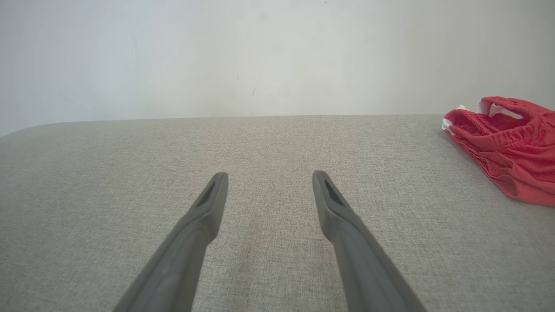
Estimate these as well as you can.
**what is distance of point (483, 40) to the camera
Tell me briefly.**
Estimated at 39.0 cm.

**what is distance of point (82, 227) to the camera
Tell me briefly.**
Estimated at 17.0 cm.

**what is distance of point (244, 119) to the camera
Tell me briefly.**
Estimated at 35.0 cm.

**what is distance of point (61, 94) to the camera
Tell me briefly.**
Estimated at 57.1 cm.

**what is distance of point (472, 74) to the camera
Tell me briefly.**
Estimated at 42.7 cm.

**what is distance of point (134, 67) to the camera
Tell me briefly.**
Estimated at 51.0 cm.

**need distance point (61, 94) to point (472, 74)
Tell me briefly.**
The distance is about 104.6 cm.

